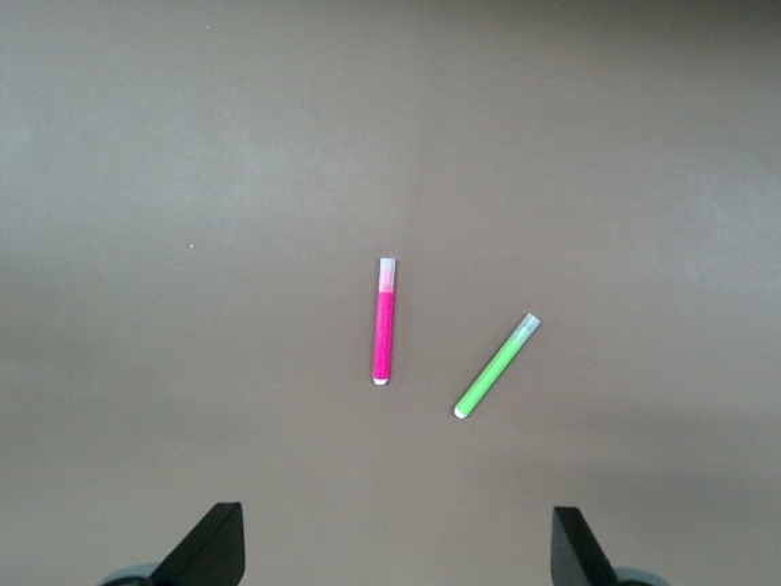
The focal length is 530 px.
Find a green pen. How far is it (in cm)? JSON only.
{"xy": [526, 326], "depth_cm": 54.6}
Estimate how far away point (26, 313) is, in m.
0.574
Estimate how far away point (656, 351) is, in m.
0.551
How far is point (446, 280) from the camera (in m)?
0.551
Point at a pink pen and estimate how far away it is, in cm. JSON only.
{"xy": [382, 363], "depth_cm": 55.3}
